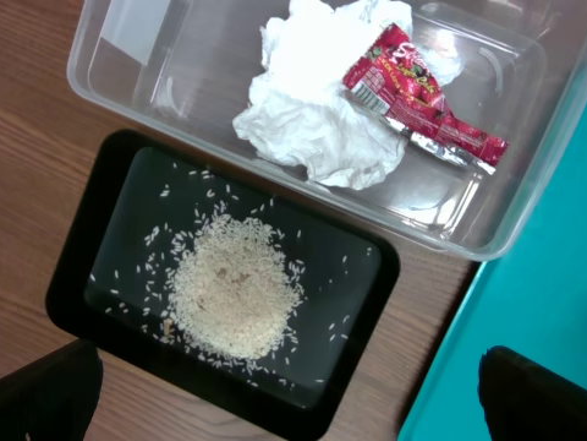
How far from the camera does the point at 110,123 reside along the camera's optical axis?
1.241 feet

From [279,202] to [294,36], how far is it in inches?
5.50

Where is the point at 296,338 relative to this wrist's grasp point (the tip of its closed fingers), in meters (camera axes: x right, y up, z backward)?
(0.004, -0.074, -0.269)

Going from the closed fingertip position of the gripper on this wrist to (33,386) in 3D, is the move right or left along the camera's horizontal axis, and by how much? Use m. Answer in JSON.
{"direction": "left", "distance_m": 0.046}

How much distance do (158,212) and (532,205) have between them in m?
0.304

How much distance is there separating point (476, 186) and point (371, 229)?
0.096 metres

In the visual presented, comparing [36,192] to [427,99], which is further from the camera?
[36,192]

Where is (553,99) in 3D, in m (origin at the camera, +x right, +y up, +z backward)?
(0.209, 0.097, -0.318)

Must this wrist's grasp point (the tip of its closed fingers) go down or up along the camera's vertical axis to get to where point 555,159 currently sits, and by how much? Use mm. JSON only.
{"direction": "up", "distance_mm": 70}

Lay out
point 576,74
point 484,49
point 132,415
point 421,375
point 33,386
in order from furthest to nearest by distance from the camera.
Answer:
point 132,415 > point 421,375 > point 484,49 > point 576,74 > point 33,386

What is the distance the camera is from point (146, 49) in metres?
0.336

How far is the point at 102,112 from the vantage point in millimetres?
379

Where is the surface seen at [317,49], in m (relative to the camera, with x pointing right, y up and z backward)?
(0.019, 0.139, -0.324)

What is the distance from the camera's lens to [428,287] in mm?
351

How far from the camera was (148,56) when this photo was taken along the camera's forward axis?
13.53 inches

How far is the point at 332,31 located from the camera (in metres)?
0.321

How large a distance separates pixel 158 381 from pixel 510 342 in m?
0.327

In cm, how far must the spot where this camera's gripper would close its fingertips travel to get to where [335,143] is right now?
25.7

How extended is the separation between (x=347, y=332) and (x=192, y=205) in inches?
7.24

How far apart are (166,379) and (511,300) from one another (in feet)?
1.045

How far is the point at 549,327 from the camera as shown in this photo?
1.106ft

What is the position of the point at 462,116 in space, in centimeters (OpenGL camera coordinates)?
(14.4, 8.8, -33.7)

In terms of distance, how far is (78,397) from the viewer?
8.5 centimetres

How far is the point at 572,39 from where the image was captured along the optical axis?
9.86 inches

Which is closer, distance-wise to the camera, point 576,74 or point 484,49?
point 576,74

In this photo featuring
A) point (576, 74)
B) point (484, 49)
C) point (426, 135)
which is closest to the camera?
point (576, 74)
